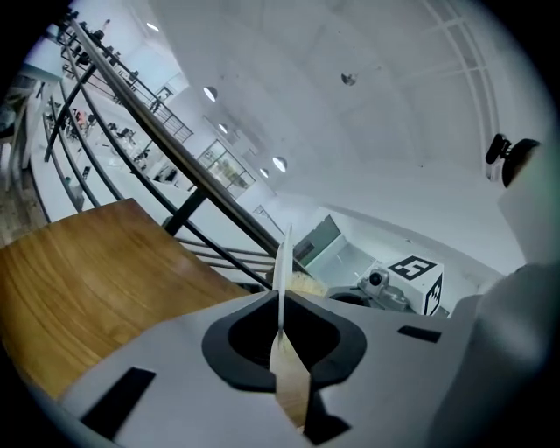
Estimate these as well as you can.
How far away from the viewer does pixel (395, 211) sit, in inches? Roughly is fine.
60 in
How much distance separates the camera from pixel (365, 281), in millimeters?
172 mm
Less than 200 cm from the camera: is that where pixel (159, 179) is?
no
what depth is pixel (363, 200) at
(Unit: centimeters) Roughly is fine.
215 cm
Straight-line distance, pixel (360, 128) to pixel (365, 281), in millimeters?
3346 mm
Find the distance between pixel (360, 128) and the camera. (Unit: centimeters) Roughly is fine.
216 cm
